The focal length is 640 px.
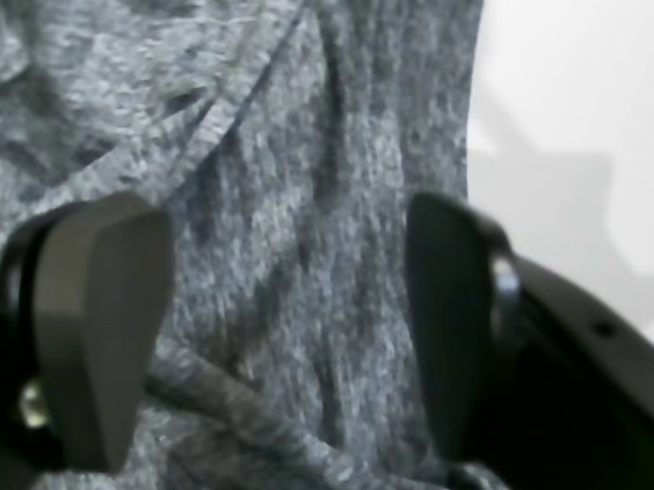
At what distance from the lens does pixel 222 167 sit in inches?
6.95

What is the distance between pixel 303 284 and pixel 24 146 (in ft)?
0.28

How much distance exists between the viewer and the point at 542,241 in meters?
0.19

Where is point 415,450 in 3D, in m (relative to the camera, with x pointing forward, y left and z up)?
(0.191, -0.026, -0.062)

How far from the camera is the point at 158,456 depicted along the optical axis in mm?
186

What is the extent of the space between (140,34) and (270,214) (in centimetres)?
6.0

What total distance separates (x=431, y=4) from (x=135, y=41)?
8.1cm

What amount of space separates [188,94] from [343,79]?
4.3 cm

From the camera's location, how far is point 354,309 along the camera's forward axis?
0.604 ft

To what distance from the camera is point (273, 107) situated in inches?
6.95

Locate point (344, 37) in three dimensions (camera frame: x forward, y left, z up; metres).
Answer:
(0.178, -0.004, 0.057)

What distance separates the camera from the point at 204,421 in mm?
182

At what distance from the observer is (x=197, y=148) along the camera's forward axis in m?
0.17

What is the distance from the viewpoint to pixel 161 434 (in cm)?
18.3

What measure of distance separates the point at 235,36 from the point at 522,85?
3.20 inches

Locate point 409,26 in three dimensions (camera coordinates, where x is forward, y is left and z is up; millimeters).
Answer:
(181, -22, 60)

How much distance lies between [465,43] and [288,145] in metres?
0.06

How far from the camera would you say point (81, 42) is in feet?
0.54
